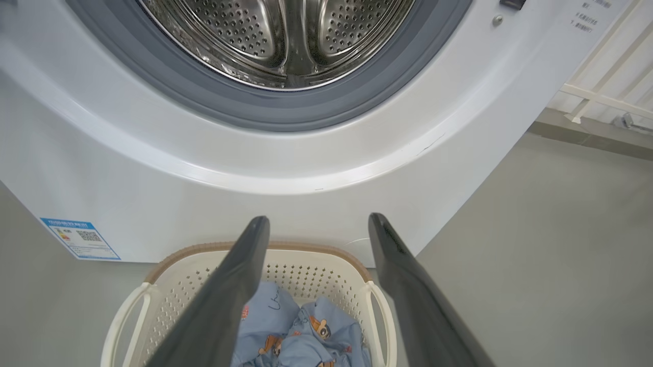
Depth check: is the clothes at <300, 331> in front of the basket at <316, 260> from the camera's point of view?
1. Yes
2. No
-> 1. Yes
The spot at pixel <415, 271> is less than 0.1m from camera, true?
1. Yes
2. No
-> 1. Yes
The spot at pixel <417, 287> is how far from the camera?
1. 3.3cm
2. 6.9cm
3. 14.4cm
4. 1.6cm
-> 2. 6.9cm
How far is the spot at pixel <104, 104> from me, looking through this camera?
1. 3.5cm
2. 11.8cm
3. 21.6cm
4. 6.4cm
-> 3. 21.6cm
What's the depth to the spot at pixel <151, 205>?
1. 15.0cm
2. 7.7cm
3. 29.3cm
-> 3. 29.3cm
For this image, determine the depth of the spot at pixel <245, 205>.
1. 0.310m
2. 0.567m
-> 1. 0.310m
